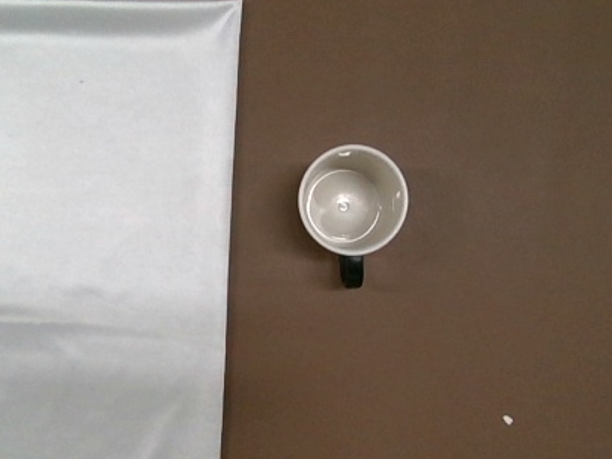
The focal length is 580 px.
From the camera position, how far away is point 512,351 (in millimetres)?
592

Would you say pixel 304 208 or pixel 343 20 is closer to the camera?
pixel 304 208

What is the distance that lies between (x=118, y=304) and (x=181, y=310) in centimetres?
6.5

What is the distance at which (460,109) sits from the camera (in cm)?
59.9

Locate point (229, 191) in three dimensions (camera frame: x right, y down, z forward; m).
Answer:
(-0.078, -0.037, 0.589)

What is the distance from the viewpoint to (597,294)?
0.60m

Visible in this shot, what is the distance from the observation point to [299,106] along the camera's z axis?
59.5 cm

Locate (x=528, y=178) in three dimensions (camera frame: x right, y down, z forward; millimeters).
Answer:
(222, -50, 598)

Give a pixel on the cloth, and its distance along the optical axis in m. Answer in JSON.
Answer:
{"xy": [3, 285], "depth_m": 0.579}

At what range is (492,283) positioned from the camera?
594 millimetres

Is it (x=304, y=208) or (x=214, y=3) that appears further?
(x=214, y=3)

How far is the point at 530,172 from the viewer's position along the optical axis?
23.55 inches

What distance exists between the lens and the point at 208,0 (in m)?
0.59

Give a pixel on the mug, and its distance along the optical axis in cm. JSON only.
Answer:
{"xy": [354, 200], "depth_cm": 59.0}

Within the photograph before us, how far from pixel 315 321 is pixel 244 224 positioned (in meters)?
0.12

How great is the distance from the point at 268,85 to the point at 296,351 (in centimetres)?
27.0

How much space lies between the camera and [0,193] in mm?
581

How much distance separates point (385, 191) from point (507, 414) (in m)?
0.26
